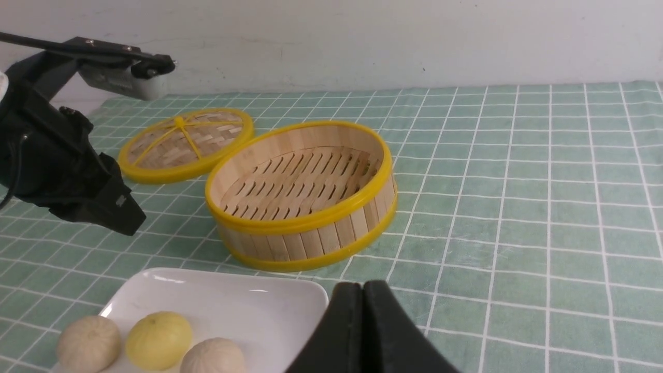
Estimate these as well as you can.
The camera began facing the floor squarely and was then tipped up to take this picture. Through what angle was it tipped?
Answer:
57°.
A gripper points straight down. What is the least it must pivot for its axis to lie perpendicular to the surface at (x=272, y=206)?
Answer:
6°.
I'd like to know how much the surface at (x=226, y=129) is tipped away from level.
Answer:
10°.
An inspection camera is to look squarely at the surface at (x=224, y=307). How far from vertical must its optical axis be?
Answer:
9°.
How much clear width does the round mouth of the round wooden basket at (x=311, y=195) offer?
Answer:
21.8 cm.
